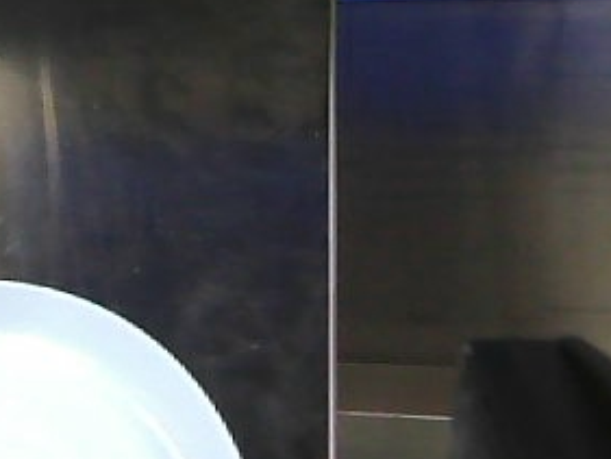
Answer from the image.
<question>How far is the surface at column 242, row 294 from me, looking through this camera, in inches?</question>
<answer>The surface at column 242, row 294 sits about 13.8 in away.</answer>
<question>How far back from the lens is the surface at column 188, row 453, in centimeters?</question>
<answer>I'd estimate 31.2 cm.</answer>
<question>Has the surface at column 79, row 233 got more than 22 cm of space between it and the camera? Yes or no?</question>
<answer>Yes</answer>
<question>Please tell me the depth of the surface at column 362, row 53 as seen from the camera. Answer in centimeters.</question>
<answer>Approximately 99.6 cm.</answer>
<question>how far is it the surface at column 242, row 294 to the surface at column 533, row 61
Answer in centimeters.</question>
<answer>About 68.4 cm.</answer>
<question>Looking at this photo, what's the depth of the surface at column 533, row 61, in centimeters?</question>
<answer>Estimated at 97.6 cm.</answer>
